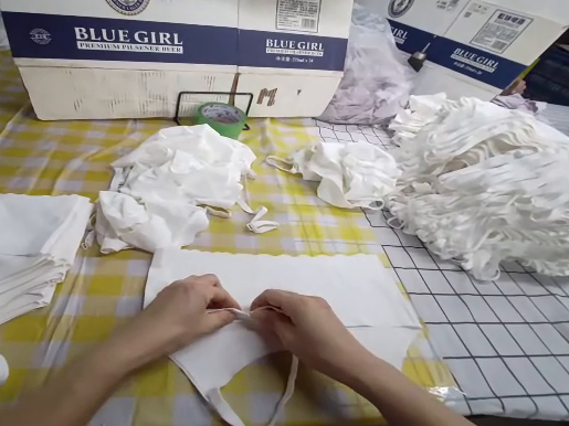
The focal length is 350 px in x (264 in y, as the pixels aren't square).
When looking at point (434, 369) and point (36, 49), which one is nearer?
point (434, 369)

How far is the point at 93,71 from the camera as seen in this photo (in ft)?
1.719

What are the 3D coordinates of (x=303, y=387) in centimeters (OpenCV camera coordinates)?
(1.4, 21.4, 34.5)

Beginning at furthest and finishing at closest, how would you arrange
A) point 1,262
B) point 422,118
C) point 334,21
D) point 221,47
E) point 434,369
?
point 422,118 → point 334,21 → point 221,47 → point 434,369 → point 1,262

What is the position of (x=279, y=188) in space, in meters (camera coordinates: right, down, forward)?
(-0.011, -0.057, 0.590)

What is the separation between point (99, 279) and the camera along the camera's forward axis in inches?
14.64

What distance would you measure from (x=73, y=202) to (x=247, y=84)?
0.457 m

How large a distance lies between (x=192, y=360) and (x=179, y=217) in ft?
0.699

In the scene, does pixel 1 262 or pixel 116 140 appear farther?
pixel 116 140

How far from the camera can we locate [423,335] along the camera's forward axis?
1.466ft

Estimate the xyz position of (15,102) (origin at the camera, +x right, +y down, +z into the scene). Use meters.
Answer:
(-0.521, -0.287, 0.594)

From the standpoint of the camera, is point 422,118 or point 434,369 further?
point 422,118

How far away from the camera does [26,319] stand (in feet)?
1.041

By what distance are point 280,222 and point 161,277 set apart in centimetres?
20.5

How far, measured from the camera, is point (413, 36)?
101.9 centimetres

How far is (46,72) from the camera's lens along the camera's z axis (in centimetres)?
49.4

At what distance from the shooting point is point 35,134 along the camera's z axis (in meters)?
0.527

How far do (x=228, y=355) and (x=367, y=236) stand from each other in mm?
306

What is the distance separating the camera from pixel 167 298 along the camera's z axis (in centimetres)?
31.8

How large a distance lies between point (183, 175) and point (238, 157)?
11.5 centimetres

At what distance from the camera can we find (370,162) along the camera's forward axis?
0.576 metres

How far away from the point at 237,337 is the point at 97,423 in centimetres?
14.5

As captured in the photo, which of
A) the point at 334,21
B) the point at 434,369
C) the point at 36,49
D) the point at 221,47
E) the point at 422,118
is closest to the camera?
the point at 434,369
